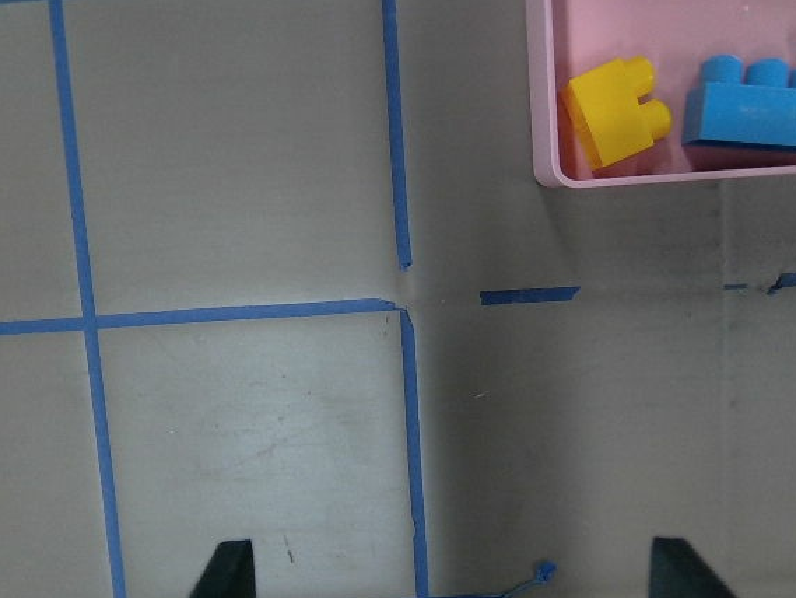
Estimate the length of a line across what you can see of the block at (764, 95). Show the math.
Physical span ≈ 6.1 cm
Opposite edges: (761, 147), (767, 59)
Apparent span = √((767 - 761)² + (147 - 59)²) = 88 px
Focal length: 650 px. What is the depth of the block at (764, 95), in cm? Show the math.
Depth = focal length · physical span / apparent span = 650 · 6.1 / 88 = 45.1 cm
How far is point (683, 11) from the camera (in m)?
0.461
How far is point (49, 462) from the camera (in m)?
0.503
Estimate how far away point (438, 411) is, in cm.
49.7
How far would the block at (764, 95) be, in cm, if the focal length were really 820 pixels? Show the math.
Depth = focal length · physical span / apparent span = 820 · 6.1 / 88 = 56.8 cm
